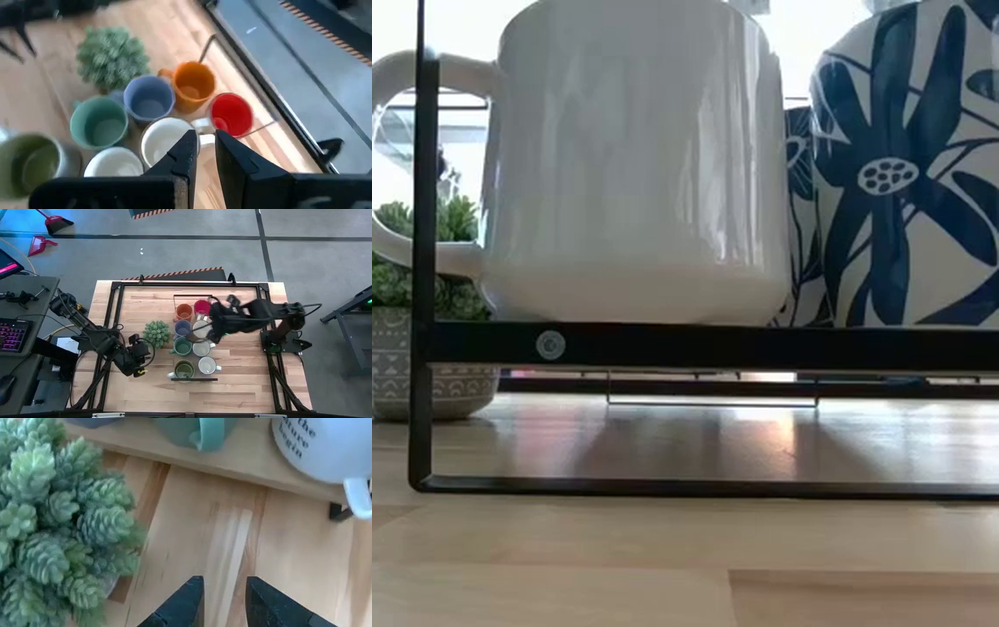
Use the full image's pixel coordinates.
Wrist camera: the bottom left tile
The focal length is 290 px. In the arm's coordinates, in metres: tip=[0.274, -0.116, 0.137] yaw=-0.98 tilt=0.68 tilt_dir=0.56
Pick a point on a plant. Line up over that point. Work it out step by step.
Plant: at (18, 517)
Spot straight below the gripper: (211, 617)
Offset right in the picture ≈ -0.096 m
Offset up in the picture ≈ 0.037 m
Picture right, in the arm's axes = (cos(yaw), sin(yaw)) = (cos(-0.98), sin(-0.98)) = (0.557, -0.830)
Picture up, in the arm's axes = (-sin(yaw), cos(yaw)) = (0.830, 0.557)
Move = offset right * picture right + offset up * picture up = -0.096 * (0.557, -0.830) + 0.037 * (0.830, 0.557) = (-0.023, 0.100) m
Goal = tip + move = (0.274, -0.116) + (-0.023, 0.100) = (0.251, -0.016) m
Length of the move = sqrt((-0.023)^2 + 0.100^2) = 0.103 m
Lined up before the move (within 0.02 m)? 0.103 >= 0.02, so no
